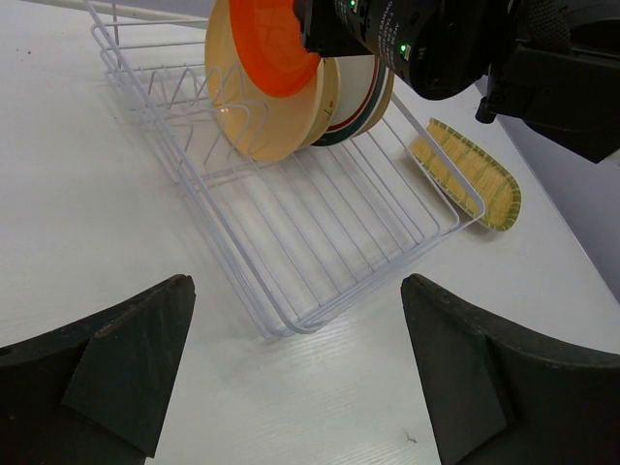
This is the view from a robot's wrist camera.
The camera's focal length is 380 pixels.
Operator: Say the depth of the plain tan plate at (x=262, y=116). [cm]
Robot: 42.9 cm
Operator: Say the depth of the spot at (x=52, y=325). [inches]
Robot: 12.5 in
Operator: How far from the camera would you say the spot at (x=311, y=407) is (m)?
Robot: 0.375 m
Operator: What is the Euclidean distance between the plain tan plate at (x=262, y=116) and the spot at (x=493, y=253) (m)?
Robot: 0.421 m
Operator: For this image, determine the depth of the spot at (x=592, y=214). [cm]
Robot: 75.1 cm
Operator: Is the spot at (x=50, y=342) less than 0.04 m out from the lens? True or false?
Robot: False
